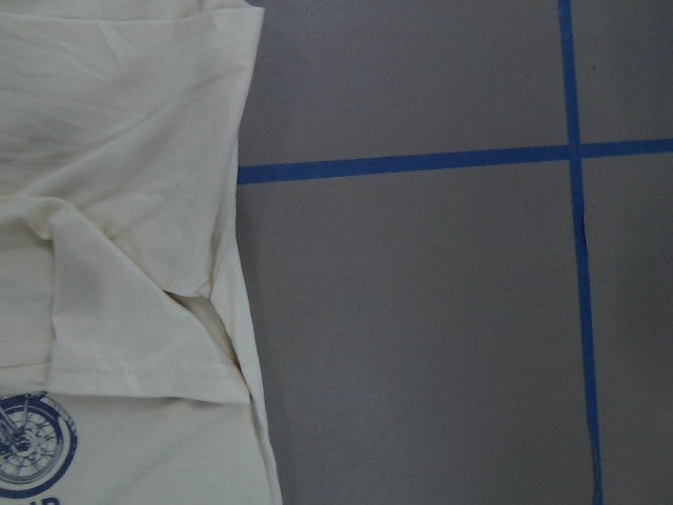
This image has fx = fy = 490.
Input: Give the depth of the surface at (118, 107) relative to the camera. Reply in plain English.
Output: Roughly 26.0 cm from the viewpoint.
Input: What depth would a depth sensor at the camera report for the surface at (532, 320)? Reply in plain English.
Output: Depth: 33.6 cm.
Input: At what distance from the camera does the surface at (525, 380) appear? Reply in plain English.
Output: It's roughly 33.7 cm from the lens.
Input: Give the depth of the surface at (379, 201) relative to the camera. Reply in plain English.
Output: It's roughly 30.3 cm from the lens.
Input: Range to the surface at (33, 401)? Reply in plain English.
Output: Roughly 25.3 cm.
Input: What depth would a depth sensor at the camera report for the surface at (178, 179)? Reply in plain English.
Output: Close to 27.0 cm.
